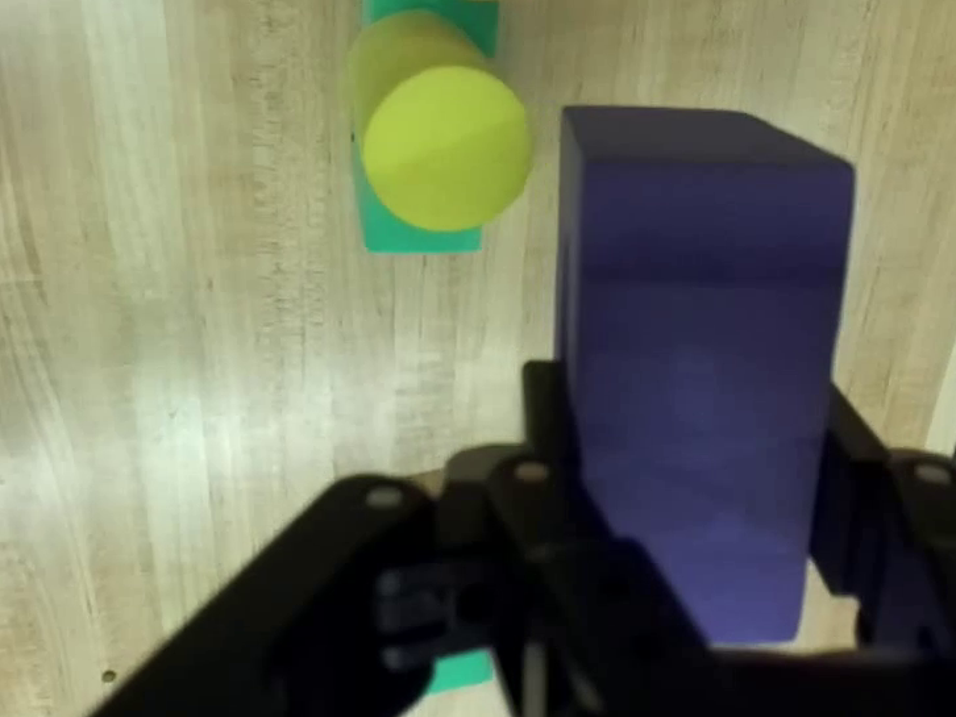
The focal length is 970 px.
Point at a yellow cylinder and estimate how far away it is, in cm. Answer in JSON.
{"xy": [435, 108], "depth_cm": 20.9}
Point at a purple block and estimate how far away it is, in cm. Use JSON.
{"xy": [705, 200], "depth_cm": 13.6}
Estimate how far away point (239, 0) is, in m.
0.338
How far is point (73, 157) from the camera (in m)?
0.350
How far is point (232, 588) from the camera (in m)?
0.100
